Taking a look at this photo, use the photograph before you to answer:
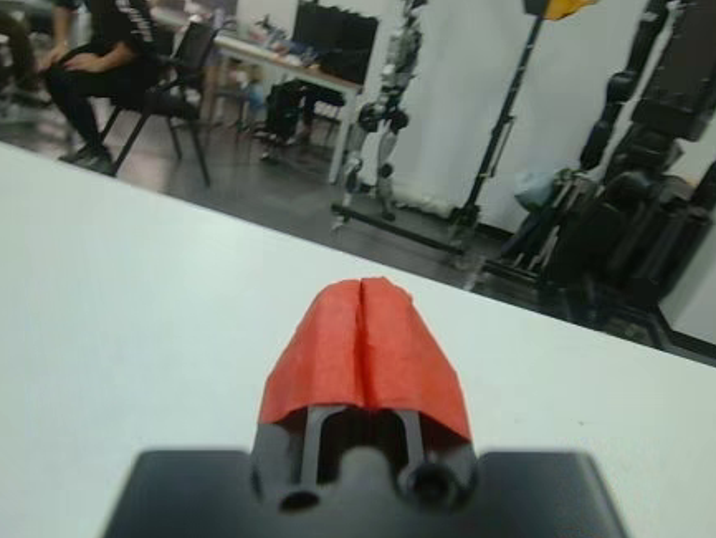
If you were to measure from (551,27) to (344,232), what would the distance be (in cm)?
161.6

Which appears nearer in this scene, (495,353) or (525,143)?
(495,353)

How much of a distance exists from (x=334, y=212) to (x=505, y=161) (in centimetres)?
111.9

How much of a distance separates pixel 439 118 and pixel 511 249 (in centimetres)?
96.1

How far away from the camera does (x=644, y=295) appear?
2497mm

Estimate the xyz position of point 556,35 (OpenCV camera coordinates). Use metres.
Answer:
(1.108, -1.287, 2.943)

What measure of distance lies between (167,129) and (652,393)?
403.0 cm

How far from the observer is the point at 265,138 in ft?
15.208

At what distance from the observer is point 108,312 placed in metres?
0.412

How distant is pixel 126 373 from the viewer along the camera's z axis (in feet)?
1.144

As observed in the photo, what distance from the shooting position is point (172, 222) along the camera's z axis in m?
0.618

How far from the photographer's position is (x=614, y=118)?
6.331 feet

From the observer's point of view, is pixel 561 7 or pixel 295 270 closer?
pixel 295 270

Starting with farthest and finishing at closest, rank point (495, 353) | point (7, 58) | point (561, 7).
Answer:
point (7, 58) > point (561, 7) > point (495, 353)

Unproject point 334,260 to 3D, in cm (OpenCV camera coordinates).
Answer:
(-2.9, -0.9, 63.3)

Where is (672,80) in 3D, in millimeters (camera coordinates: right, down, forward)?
(1012, -601, 1672)

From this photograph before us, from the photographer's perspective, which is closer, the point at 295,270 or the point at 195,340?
the point at 195,340

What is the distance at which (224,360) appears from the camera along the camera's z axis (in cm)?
39.0

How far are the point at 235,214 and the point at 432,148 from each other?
4.613 ft

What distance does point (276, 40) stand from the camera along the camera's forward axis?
412.5 centimetres

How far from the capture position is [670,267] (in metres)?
2.468

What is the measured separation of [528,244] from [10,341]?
9.685ft

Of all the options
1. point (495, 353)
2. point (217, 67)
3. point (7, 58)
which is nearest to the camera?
point (495, 353)
